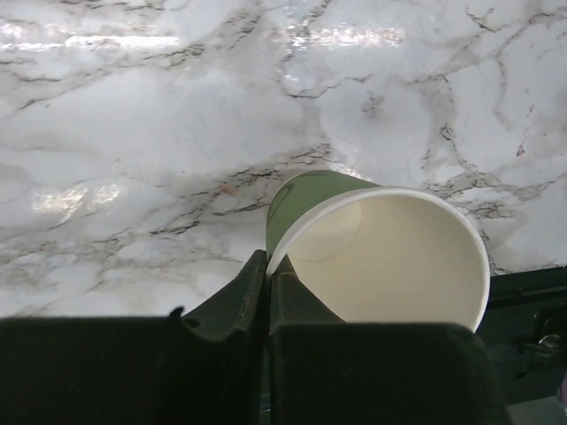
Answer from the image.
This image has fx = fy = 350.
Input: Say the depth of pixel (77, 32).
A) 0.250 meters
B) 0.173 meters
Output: B
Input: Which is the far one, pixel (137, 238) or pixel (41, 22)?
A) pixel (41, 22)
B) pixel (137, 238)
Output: B
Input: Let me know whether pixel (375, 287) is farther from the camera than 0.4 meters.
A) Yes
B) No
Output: B
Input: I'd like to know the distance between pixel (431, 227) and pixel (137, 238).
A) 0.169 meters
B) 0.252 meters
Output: A
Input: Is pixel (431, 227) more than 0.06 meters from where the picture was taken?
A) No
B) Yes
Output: B
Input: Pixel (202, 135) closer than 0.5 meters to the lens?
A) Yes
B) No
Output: A
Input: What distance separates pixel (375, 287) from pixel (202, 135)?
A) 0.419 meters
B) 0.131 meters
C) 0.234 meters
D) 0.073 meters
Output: B
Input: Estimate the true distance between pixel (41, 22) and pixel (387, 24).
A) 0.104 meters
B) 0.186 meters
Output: B
